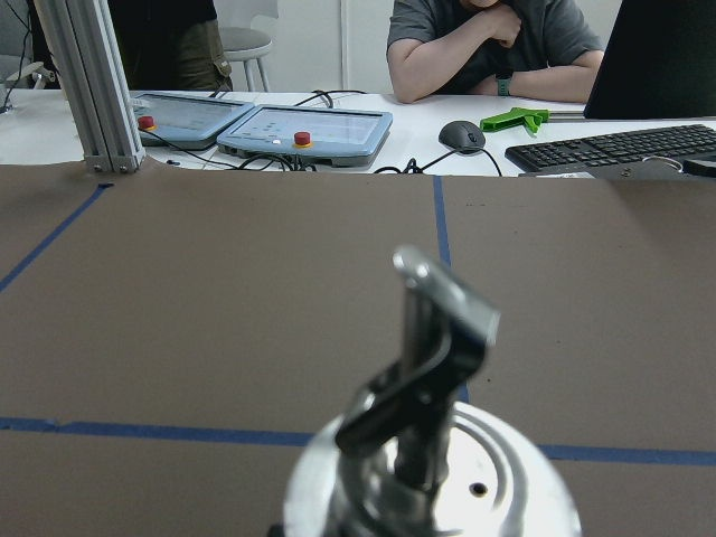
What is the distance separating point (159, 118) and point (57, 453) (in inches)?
33.71

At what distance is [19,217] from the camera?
22.06 inches

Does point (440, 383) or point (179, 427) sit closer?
point (440, 383)

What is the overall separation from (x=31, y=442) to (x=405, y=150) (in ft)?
2.56

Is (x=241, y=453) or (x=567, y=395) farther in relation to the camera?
(x=567, y=395)

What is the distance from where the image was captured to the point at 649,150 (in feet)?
2.99

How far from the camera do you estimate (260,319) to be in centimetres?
42.3

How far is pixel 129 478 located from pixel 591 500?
10.53 inches

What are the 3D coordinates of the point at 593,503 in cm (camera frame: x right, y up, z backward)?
(13.2, -13.4, -29.1)

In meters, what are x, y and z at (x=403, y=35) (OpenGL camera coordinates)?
(0.102, 0.539, -1.202)

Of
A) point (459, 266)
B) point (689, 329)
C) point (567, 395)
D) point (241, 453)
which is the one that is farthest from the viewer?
point (459, 266)

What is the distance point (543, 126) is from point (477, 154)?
213 mm

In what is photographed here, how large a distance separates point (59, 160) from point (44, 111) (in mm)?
331

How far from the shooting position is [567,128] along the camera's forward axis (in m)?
1.05

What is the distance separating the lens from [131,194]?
605 millimetres

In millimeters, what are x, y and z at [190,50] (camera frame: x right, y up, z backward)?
(-504, 646, -1547)

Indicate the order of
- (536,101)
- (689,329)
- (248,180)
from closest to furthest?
1. (689,329)
2. (248,180)
3. (536,101)

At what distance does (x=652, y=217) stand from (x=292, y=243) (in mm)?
388

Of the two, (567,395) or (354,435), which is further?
(567,395)

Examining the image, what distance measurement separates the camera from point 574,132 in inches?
40.69

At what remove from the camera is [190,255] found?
0.50m

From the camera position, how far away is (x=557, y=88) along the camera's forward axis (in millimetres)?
1176

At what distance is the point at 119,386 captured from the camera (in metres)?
0.36
